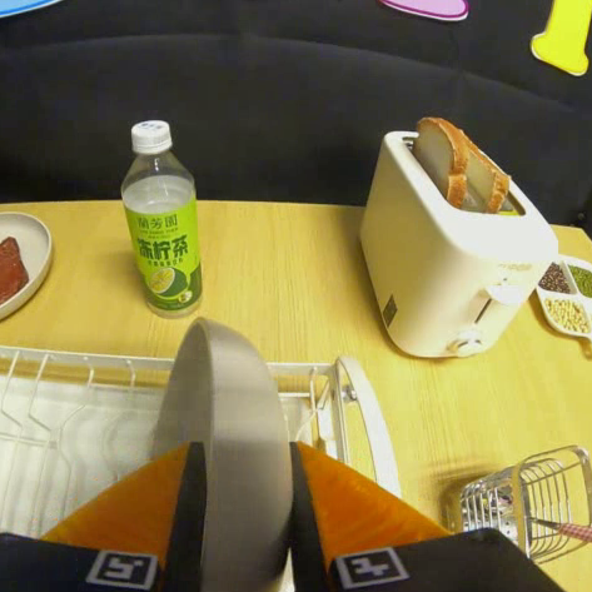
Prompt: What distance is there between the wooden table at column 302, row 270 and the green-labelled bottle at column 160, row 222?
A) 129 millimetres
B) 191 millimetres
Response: B) 191 millimetres

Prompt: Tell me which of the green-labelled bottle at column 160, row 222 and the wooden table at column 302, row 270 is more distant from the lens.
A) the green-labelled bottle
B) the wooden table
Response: B) the wooden table

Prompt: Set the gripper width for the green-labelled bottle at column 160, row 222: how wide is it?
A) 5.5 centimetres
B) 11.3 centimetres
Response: A) 5.5 centimetres

